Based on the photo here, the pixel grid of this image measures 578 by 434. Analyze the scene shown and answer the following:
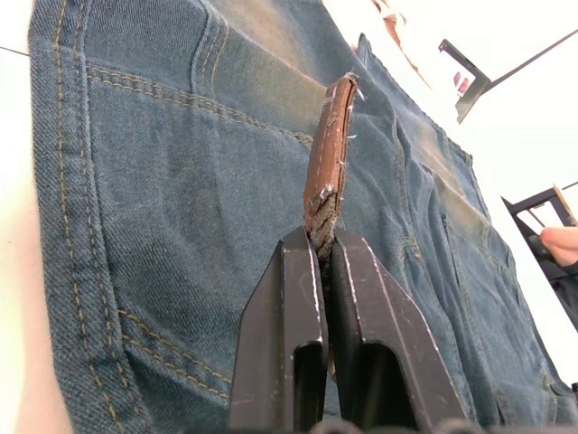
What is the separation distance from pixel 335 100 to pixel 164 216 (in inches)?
3.21

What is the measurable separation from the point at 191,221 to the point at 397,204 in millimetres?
187

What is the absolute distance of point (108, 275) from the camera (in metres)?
0.114

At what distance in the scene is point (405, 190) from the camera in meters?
0.309

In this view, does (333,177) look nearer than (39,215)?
Yes

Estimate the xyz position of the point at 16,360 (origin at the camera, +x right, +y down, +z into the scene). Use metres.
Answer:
(-0.073, 0.040, 0.095)

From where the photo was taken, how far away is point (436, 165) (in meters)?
0.458

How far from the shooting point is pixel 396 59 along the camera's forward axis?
0.616 m

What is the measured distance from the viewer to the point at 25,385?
0.309ft

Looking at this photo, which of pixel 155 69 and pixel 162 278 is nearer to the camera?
pixel 162 278

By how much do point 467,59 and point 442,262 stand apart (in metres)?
0.830

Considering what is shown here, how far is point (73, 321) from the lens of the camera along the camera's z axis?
0.102 m

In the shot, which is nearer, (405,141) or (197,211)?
(197,211)

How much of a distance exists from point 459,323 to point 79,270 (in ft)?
0.862

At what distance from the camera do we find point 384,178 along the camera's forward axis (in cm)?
28.9

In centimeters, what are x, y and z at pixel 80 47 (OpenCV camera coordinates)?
(-9.1, -7.4, 15.7)

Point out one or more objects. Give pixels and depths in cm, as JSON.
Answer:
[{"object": "belt", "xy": [326, 163], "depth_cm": 8.6}]

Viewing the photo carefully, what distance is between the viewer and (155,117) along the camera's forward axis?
6.49 inches
